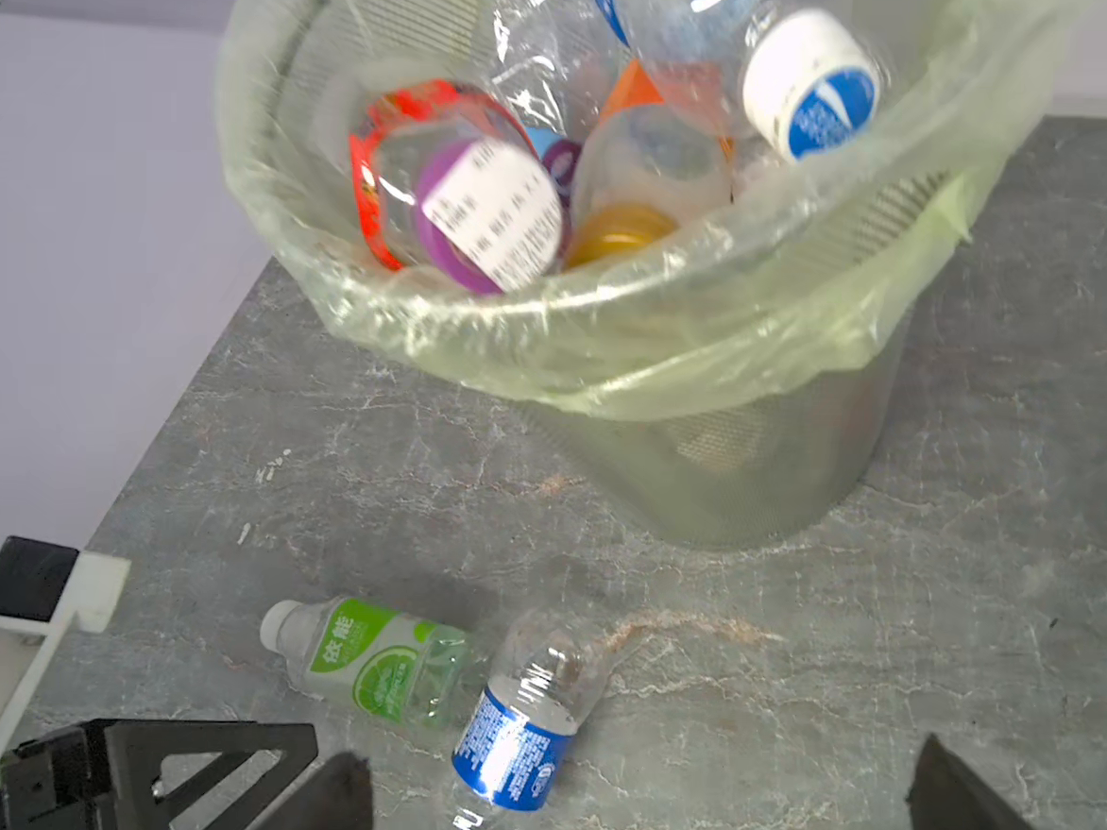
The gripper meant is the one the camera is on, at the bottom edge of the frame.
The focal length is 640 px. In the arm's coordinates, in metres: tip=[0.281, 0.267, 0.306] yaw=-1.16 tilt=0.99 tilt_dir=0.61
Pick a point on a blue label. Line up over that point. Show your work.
Blue label: pixel (507, 755)
Spot straight below the gripper: (789, 791)
Gap right in the picture ≈ -0.141 m
Gap up in the picture ≈ 0.015 m
Picture right, in the arm's axes = (cos(yaw), sin(yaw)) = (cos(-1.16), sin(-1.16)) = (0.399, -0.917)
Picture up, in the arm's axes = (-sin(yaw), cos(yaw)) = (0.917, 0.399)
Move = gap right * picture right + gap up * picture up = -0.141 * (0.399, -0.917) + 0.015 * (0.917, 0.399) = (-0.043, 0.135) m
Target = tip + move = (0.281, 0.267) + (-0.043, 0.135) = (0.238, 0.402) m
Distance to move = sqrt((-0.043)^2 + 0.135^2) = 0.142 m
Lined up before the move (within 0.02 m)? 0.142 >= 0.02, so no
